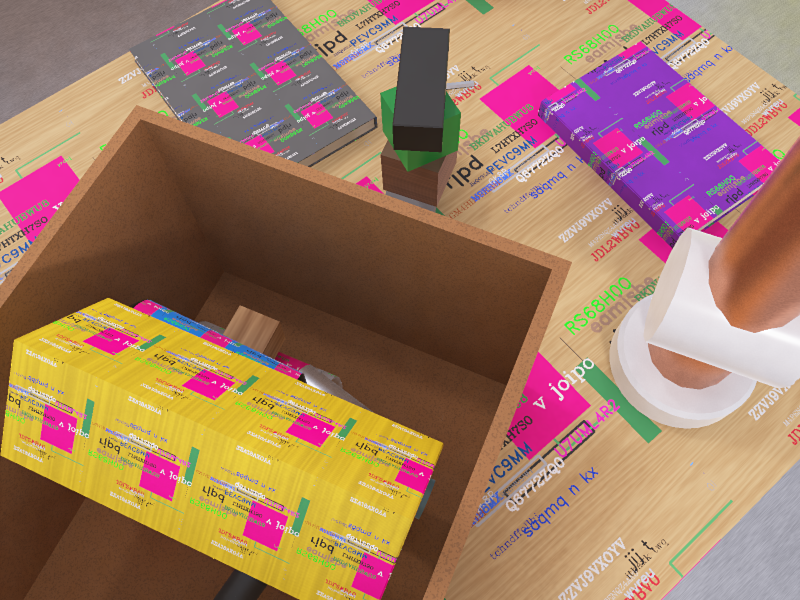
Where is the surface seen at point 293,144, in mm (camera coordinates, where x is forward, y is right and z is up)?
(693, -107, 156)

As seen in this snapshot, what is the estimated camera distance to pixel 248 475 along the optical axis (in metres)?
0.328

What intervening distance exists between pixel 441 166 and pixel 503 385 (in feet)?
0.647

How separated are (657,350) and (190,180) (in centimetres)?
38.4

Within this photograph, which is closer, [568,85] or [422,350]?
[422,350]

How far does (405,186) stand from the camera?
63.8 cm

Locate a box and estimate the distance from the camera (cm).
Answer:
(217, 451), 32.9 cm

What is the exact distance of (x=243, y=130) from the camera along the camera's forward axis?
2.303 ft

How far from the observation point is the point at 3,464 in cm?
45.2

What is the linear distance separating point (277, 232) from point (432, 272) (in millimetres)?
129

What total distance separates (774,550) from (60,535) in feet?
3.601

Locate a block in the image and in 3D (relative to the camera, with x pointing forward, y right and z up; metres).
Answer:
[421,89], at (0.535, 0.017, 0.162)

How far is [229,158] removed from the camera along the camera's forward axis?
449mm

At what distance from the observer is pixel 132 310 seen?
403mm

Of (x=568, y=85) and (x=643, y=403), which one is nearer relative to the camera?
(x=643, y=403)

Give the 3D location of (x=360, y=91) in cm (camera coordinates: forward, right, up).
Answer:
(74.3, -4.2, 22.4)

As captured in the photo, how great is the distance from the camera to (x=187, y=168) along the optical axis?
48.9cm

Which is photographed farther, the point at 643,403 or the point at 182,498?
the point at 643,403

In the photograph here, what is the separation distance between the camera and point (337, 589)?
0.335 meters
